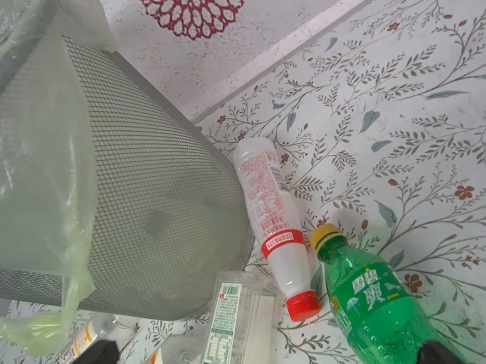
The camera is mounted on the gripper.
If the photo were flipped horizontally, which side would the green bottle at (379, 313) be on, right or left?
Answer: Left
Which way do you tap the white bottle at (274, 215), left or right in this view, to close the gap between it and the green bottle at (379, 313)?
Answer: Right
Which would a tape measure from the camera show a smaller reading for, the green bottle at (379, 313) or the white bottle at (274, 215)?
Answer: The green bottle
If this photo were converted to a disparity image with closer points shown lighter, which would be lighter, the white bottle at (274, 215) or the green bottle at (379, 313)?
Answer: The green bottle
If the items were listed from top to bottom as they appear in the image, would the green bottle at (379, 313) come after the white bottle at (274, 215)?
Answer: Yes
